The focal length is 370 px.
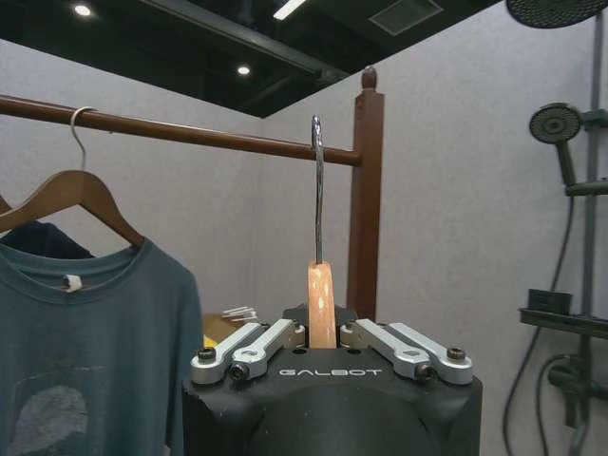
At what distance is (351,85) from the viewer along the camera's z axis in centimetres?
192.4

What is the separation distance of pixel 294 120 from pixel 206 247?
1.03 m

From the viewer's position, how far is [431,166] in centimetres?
149.7

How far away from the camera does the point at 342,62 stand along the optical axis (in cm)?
436.3

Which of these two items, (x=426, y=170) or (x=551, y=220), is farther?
(x=426, y=170)

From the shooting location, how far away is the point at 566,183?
3.394 ft

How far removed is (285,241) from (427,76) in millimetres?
1252

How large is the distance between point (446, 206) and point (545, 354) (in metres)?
0.59

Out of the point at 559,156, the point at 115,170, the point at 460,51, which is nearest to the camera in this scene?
the point at 559,156

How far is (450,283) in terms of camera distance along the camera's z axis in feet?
4.51

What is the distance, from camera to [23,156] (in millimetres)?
1968

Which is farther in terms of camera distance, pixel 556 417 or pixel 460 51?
pixel 460 51

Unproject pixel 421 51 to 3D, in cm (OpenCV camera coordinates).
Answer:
(52.1, -76.8, 159.3)

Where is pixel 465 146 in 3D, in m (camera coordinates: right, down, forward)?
(0.616, -0.310, 1.380)

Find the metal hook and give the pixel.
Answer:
(318, 190)

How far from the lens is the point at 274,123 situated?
261.7 centimetres

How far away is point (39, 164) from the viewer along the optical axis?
6.577 feet

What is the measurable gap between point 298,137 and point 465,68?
1096mm
